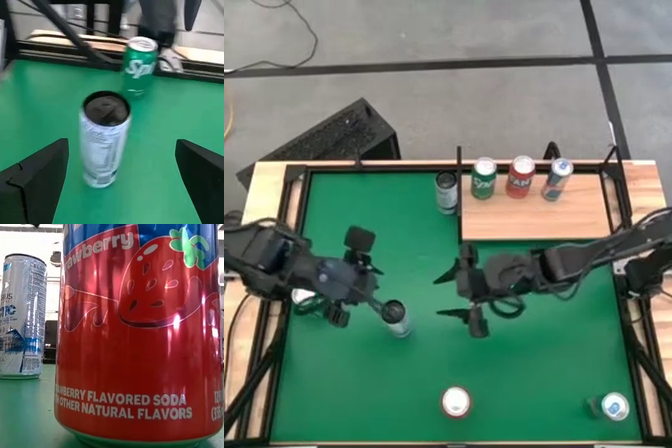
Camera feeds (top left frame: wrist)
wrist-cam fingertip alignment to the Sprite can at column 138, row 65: right by 53 millimetres and up by 4 millimetres
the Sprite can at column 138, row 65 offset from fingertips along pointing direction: 295 millimetres
